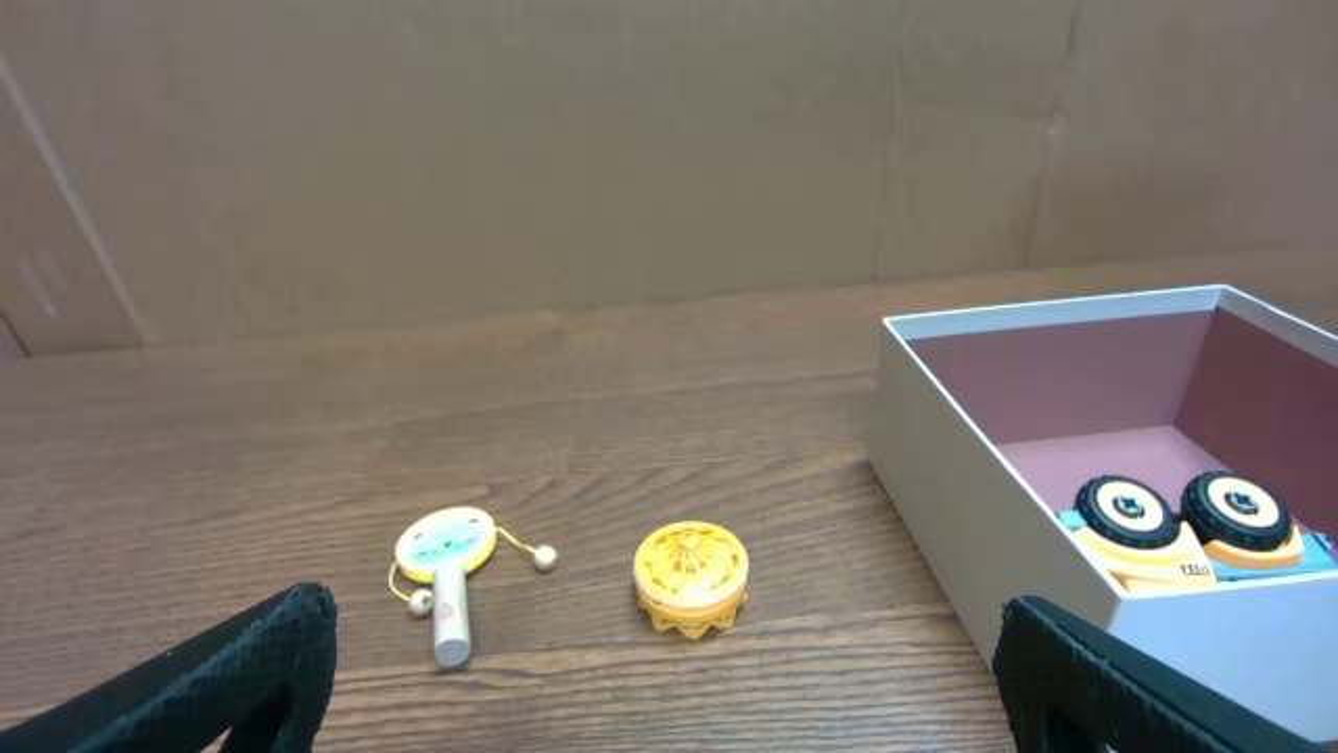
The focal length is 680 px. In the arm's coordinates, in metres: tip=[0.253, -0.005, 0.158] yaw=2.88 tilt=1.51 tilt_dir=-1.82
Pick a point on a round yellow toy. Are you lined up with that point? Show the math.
Round yellow toy: at (690, 565)
Spot straight below the gripper: below the image
Error right in the image ≈ 0.001 m
Error up in the image ≈ 0.158 m
Image right, in the arm's axes = (cos(yaw), sin(yaw)) = (cos(2.88), sin(2.88)) = (-0.966, 0.259)
Image up, in the arm's axes = (-sin(yaw), cos(yaw)) = (-0.259, -0.966)
Move = error right · image right + error up · image up = 0.001 · (-0.966, 0.259) + 0.158 · (-0.259, -0.966) = (-0.042, -0.152) m
Goal = tip + move = (0.253, -0.005) + (-0.042, -0.152) = (0.211, -0.157) m
Distance to move = √((-0.042)² + (-0.152)²) = 0.158 m
Lined up (within 0.02 m)? 0.158 ≥ 0.02, so no
